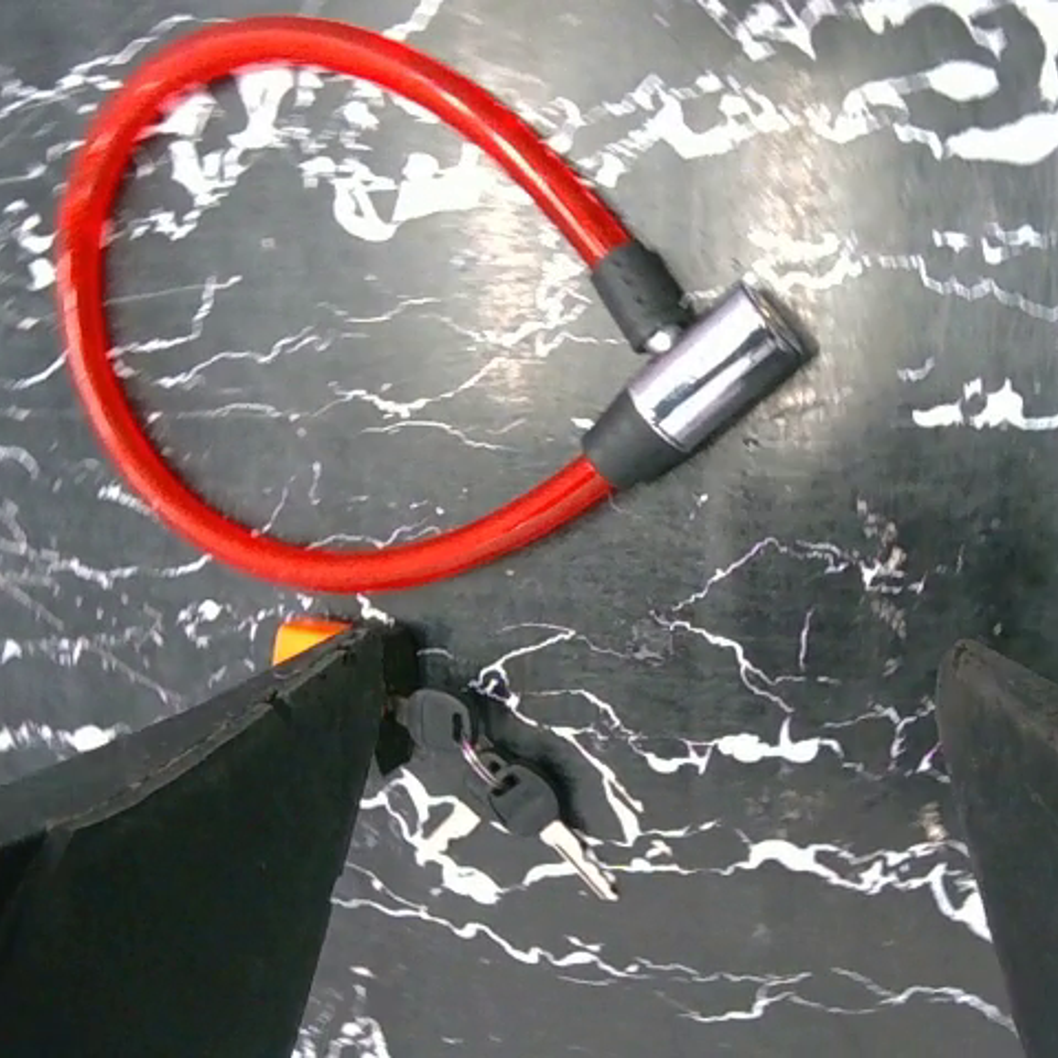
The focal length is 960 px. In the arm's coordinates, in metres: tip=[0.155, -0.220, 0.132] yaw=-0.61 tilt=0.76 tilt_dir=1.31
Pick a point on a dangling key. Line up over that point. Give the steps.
Dangling key: pixel (521, 799)
Where the gripper would land: (795, 533)
Gap right in the picture: about -0.081 m
Gap up in the picture: about -0.087 m
Picture right, in the arm's axes = (cos(yaw), sin(yaw)) = (cos(-0.61), sin(-0.61)) = (0.820, -0.573)
Picture up, in the arm's axes = (-sin(yaw), cos(yaw)) = (0.573, 0.820)
Move = gap right * picture right + gap up * picture up = -0.081 * (0.820, -0.573) + (-0.087) * (0.573, 0.820) = (-0.116, -0.025) m
New position = tip + move = (0.155, -0.220) + (-0.116, -0.025) = (0.039, -0.245) m
Length of the move = sqrt((-0.116)^2 + (-0.025)^2) = 0.119 m
Lined up already (within 0.02 m)? 0.119 >= 0.02, so no
